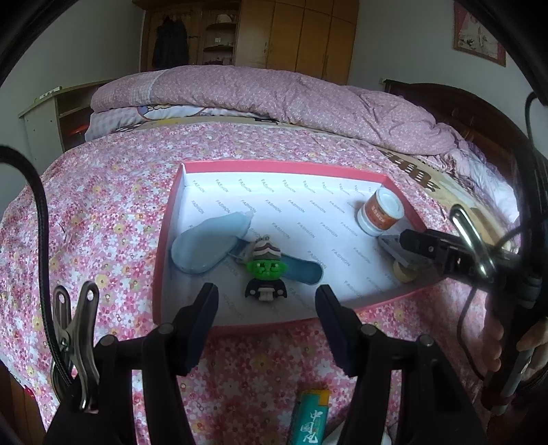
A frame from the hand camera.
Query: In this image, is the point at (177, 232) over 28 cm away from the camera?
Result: no
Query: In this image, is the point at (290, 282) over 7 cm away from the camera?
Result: yes
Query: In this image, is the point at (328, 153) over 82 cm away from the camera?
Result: no
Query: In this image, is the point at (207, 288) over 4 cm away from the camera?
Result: yes
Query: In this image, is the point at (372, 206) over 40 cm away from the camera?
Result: no
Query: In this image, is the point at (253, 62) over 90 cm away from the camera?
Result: yes
